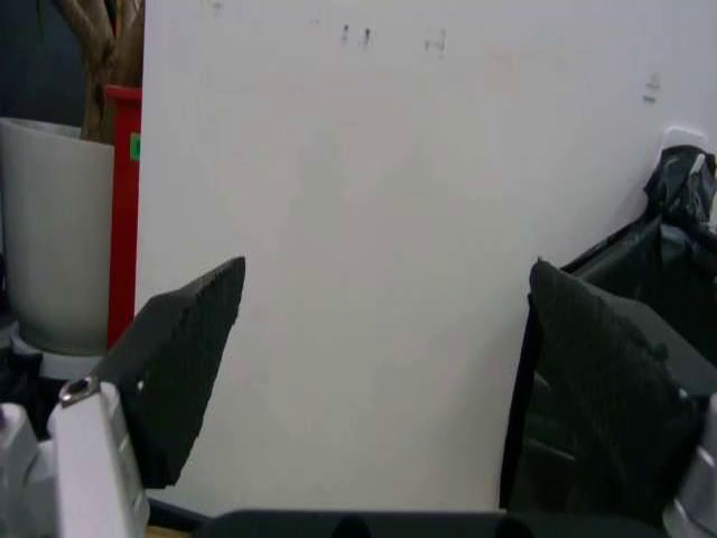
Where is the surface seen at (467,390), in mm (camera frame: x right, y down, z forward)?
(170, 135, 558)

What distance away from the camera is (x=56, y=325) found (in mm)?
852

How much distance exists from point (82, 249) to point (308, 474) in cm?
65.1

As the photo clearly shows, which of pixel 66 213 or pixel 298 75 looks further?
pixel 66 213

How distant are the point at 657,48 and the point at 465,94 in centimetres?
24.1

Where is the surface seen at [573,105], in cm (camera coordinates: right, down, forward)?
(29.2, -16.8, 48.9)

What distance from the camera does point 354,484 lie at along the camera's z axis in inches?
23.70

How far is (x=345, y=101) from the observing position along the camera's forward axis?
0.525 metres

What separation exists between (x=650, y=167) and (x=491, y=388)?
0.311 m

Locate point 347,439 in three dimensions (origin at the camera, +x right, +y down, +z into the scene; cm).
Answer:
(-1.4, 20.4, 59.3)

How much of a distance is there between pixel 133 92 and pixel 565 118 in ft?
2.468

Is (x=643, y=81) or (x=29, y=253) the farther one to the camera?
(x=29, y=253)

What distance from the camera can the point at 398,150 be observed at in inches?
20.66

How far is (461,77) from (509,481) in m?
0.448

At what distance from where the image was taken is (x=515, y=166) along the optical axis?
0.508 meters

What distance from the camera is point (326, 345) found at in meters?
0.575

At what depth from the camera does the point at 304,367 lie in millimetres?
584

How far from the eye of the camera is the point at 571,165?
1.637 ft

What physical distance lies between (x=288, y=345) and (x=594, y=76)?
1.704ft

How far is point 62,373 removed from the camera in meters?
0.862

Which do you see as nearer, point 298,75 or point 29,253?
point 298,75
